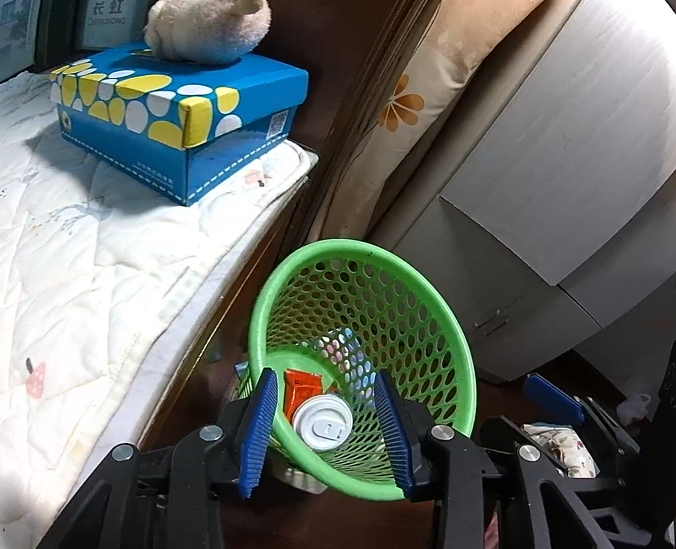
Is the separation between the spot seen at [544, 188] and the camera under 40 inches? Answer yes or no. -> Yes.
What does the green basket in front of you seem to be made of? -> Plastic
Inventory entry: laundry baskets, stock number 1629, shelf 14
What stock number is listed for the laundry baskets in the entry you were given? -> 1629
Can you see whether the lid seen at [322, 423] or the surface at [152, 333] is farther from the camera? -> The lid seen at [322, 423].
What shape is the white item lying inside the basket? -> Round
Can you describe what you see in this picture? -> A green perforated basket holding a few items sits between a bed with a blue spotted box on it and some pale cabinets, with black and blue gripper fingers in the foreground.
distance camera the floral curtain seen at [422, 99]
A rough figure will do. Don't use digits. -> Twenty inches.
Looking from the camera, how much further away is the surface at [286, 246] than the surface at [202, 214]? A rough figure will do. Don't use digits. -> Ten inches.
